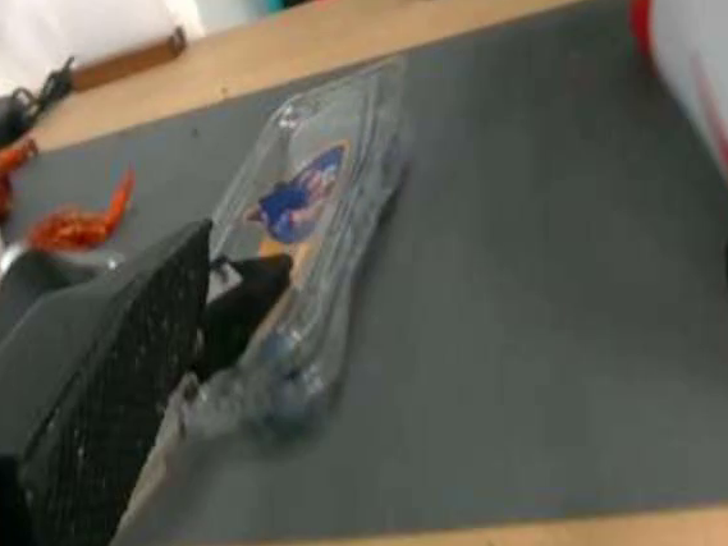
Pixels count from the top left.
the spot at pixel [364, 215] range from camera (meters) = 0.356
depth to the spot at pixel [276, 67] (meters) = 0.650
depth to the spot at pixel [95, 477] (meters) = 0.083
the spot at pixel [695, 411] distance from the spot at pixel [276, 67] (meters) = 0.520
